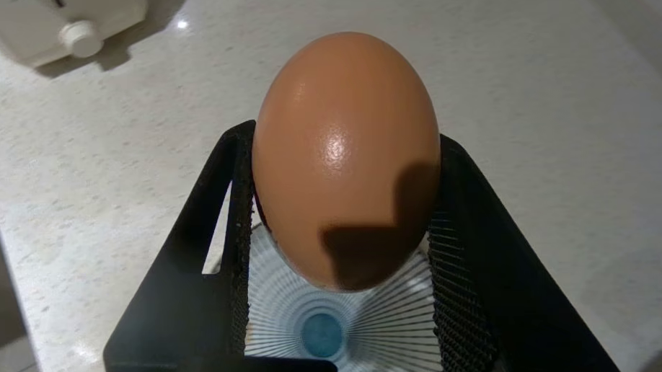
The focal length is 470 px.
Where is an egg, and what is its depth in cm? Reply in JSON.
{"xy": [346, 144], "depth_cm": 8.7}
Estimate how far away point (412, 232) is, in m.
0.094
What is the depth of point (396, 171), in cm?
8.8
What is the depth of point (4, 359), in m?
1.099
